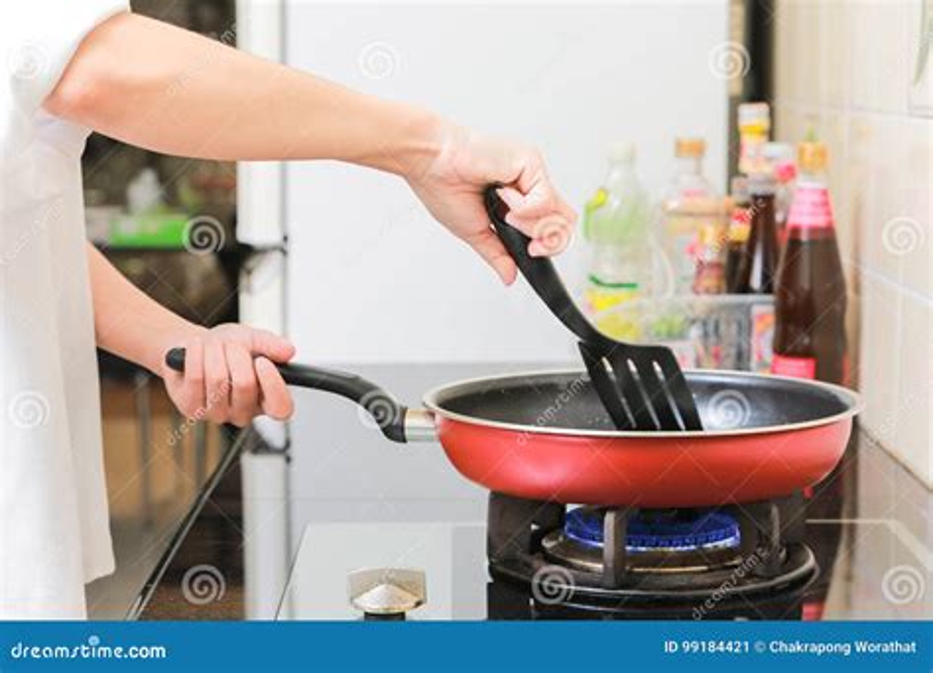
3D dist the black spatula @ (607, 359) to the red frying pan @ (605, 455):
0.13 meters
line length the cooking oil bottle @ (619, 246) to the point at (707, 329):
0.15 meters
the black spatula @ (607, 359) camera range:
1.65 meters
the point at (491, 18) to the sauce bottle @ (811, 282) dist:
0.58 meters
the point at (502, 571) to the point at (636, 248) straight line:
0.76 meters
the sauce bottle @ (811, 282) depth estimate:
2.06 meters
which farther the red frying pan @ (605, 455) vs the cooking oil bottle @ (619, 246):
the cooking oil bottle
